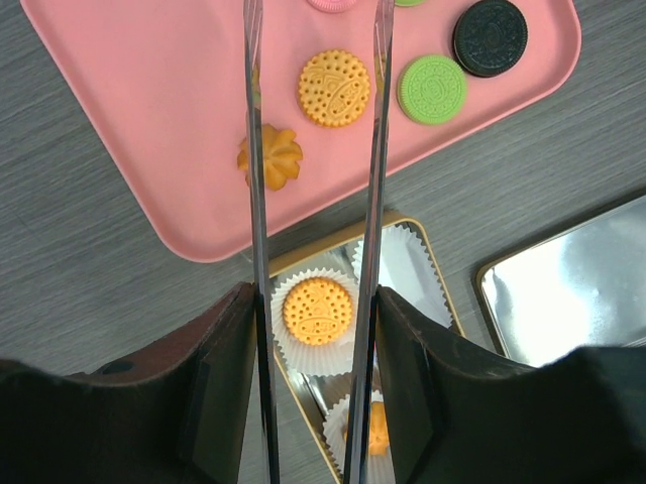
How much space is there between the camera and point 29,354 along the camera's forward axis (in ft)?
0.945

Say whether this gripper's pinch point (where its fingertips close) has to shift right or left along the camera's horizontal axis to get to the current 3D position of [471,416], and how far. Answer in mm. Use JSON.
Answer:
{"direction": "right", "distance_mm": 24}

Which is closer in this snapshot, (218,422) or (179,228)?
(218,422)

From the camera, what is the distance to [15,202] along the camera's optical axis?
0.879 feet

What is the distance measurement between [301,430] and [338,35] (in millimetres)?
288

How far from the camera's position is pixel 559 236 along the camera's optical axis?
0.943 ft

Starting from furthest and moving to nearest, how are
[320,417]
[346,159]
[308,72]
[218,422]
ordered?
1. [320,417]
2. [346,159]
3. [308,72]
4. [218,422]

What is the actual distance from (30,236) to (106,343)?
0.091 metres

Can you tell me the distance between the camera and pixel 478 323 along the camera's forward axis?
300mm

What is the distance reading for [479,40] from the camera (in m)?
0.249

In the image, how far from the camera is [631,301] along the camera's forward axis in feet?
0.989

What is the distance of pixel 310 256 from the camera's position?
0.844 feet

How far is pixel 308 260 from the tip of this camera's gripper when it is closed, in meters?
0.120

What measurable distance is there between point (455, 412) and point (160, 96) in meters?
0.264

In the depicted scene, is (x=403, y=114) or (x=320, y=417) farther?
(x=320, y=417)

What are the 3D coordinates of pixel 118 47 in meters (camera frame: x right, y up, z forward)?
(-0.131, 0.126, 0.251)

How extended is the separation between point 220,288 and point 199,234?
42 mm

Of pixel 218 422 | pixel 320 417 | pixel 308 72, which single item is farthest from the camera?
pixel 320 417

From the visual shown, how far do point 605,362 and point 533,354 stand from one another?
0.312 m

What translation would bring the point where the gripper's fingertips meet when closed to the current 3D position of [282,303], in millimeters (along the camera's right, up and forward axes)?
(-26, -23, 127)

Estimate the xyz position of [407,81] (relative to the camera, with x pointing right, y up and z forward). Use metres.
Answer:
(0.054, 0.105, 0.255)

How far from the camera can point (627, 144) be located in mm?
279

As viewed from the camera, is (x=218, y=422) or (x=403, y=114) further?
(x=403, y=114)

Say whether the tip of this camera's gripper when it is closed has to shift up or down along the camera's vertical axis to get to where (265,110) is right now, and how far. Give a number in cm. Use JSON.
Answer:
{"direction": "up", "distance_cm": 10.7}

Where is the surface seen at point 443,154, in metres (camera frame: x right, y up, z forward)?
(0.083, 0.062, 0.276)

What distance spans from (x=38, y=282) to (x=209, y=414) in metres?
0.266

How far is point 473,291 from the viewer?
29.5cm
